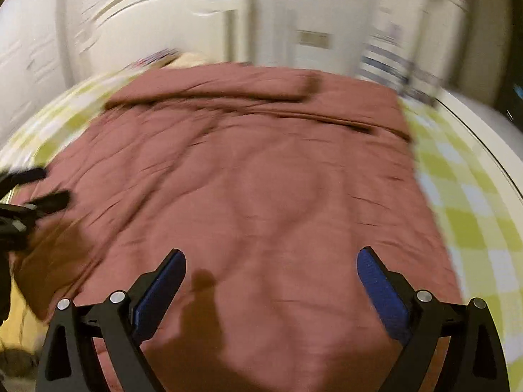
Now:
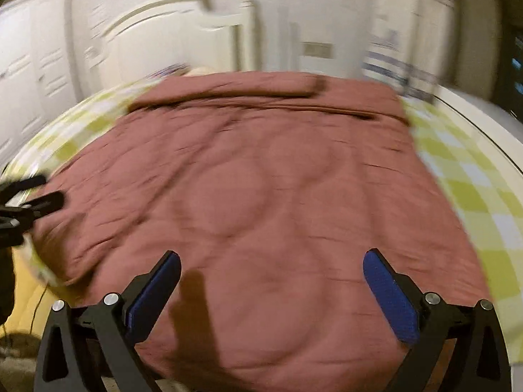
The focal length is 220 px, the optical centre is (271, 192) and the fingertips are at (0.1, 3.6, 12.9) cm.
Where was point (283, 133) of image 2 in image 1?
[265, 148]
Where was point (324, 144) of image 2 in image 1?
[309, 166]
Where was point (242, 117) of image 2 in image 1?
[220, 125]
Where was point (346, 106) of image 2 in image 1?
[339, 114]
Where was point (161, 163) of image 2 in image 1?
[129, 180]
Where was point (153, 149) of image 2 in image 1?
[123, 161]
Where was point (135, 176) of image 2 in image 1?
[104, 194]
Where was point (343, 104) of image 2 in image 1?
[336, 112]
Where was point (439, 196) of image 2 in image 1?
[435, 233]
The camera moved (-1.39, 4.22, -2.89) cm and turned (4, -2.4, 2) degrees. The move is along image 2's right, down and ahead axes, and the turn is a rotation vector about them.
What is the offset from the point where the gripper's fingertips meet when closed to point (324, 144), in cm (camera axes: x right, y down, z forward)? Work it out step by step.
In image 1: (309, 166)
Lens distortion: small
With the camera's turn undone = (309, 166) rotated by (-4, 2.4, -2) degrees = (318, 180)
Disparity in y = 180 − 144 = 36 px
Pixels from centre = 180 − 192 = -12 px
Depth = (focal length × move down − pixels from centre × move ahead) / disparity = (220 × 4.22 − (-12) × (-2.89)) / 36 = (928.4 − 34.68) / 36 = 893.72 / 36 = 24.8 cm
Right of the camera ≈ 6.1 cm
Down from the camera ≈ -5.6 cm
Offset = (right, down, depth) − fingertips = (6.1, -5.6, 24.8) − (0.1, 3.6, 12.9) = (6.0, -9.2, 11.9) cm
Between the fingers? no
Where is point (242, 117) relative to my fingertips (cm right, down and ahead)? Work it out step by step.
In image 1: (220, 125)
Lens distortion: small
With the camera's turn undone = (220, 125) rotated by (-4, 2.4, -2) degrees = (228, 144)
Disparity in y = 144 − 117 = 27 px
Pixels from centre = 144 − 192 = -48 px
Depth = (focal length × move down − pixels from centre × move ahead) / disparity = (220 × 4.22 − (-48) × (-2.89)) / 27 = (928.4 − 138.72) / 27 = 789.68 / 27 = 29.2 cm
Right of the camera ≈ -4.1 cm
Down from the camera ≈ -10.4 cm
Offset = (right, down, depth) − fingertips = (-4.1, -10.4, 29.2) − (0.1, 3.6, 12.9) = (-4.2, -14.0, 16.3) cm
Between the fingers? no
